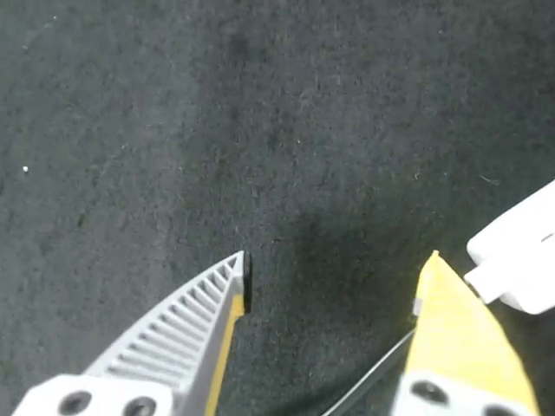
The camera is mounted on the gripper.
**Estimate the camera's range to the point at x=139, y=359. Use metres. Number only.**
0.085

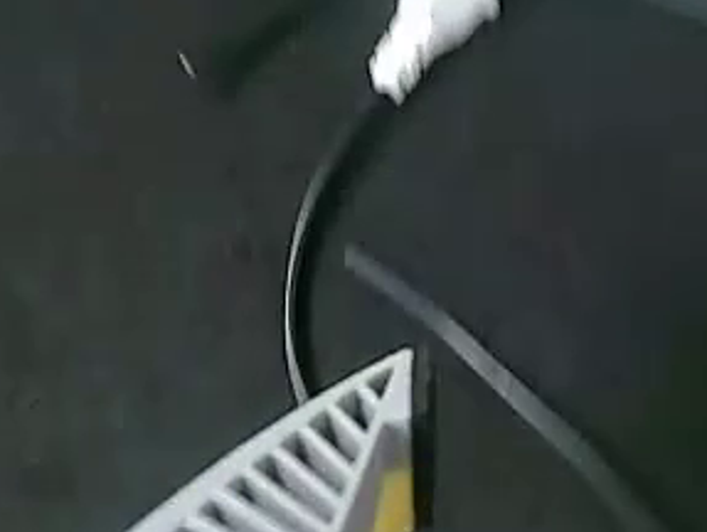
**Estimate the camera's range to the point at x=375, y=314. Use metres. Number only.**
0.249

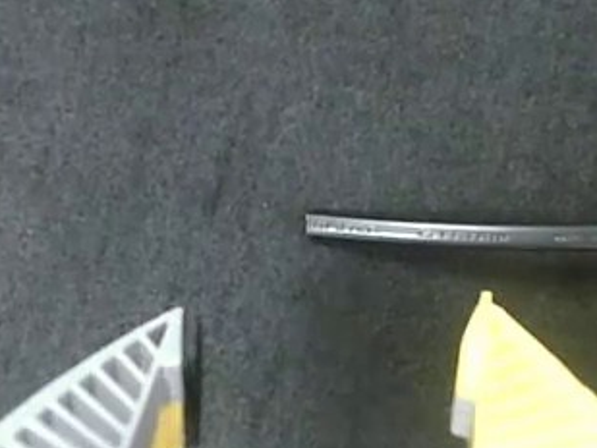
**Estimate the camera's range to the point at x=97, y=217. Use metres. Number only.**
0.168

